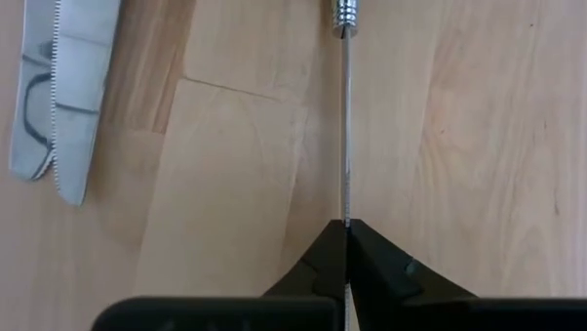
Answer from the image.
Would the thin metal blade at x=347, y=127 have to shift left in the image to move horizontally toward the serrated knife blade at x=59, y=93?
Yes.

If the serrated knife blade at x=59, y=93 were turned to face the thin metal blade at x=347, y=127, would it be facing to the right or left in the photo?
Right.

